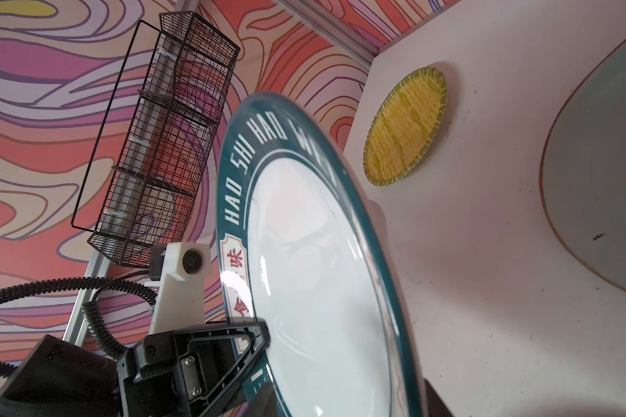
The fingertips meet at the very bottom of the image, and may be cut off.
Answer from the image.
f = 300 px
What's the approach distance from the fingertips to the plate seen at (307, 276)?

6.7 centimetres

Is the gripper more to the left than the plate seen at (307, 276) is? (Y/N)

N

